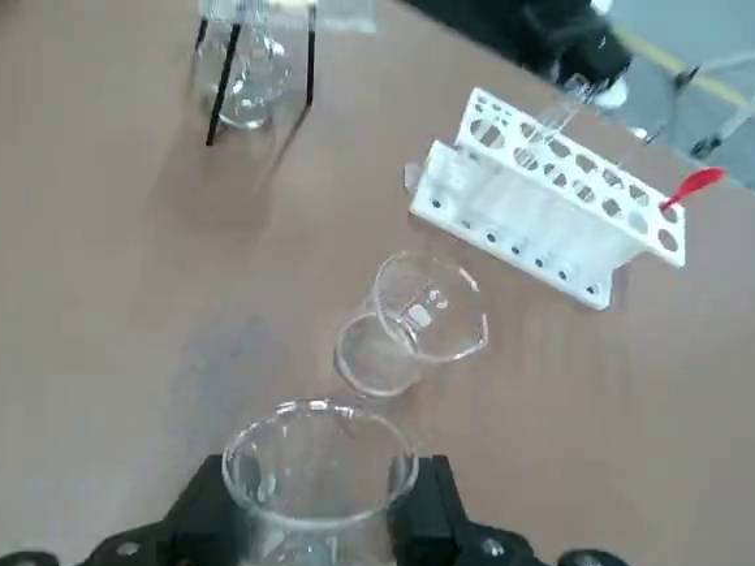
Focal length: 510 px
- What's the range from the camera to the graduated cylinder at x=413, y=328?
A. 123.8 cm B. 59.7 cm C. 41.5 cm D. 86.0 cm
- C
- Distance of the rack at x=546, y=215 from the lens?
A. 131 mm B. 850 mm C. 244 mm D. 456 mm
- D
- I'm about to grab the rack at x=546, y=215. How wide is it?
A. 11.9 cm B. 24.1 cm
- A
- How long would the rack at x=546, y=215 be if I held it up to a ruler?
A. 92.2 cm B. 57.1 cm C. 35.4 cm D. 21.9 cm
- D
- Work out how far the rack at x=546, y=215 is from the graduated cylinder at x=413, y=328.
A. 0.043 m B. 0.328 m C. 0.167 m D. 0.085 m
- C
